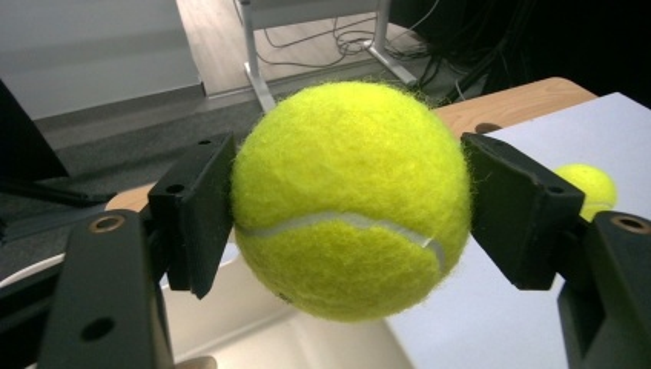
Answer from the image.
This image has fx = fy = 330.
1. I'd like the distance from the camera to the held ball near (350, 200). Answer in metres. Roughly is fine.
I'd say 0.08 metres.
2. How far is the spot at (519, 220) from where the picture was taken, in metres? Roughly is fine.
The depth is 0.08 metres.
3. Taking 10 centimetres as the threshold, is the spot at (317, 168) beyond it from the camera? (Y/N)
N.
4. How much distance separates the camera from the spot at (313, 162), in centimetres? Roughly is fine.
Its depth is about 8 centimetres.
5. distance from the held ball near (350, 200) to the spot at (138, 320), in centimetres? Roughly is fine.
I get 5 centimetres.
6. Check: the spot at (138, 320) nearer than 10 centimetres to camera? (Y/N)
Y.
